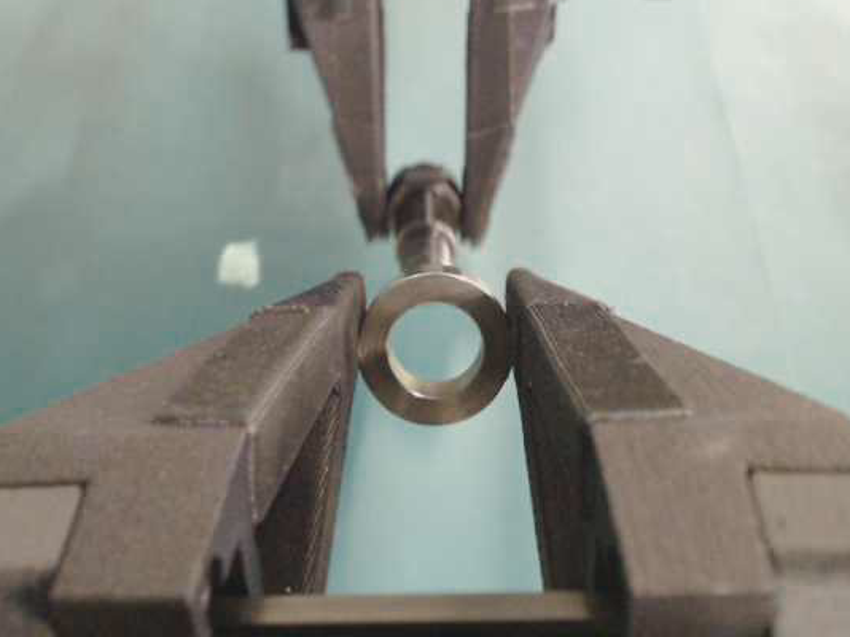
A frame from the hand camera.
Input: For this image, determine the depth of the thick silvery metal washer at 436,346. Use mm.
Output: about 316 mm
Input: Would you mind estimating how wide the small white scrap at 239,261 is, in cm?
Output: about 1.3 cm
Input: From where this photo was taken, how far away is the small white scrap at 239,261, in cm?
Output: about 31.8 cm
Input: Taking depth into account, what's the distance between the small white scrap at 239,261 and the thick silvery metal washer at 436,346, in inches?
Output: about 2.7 in
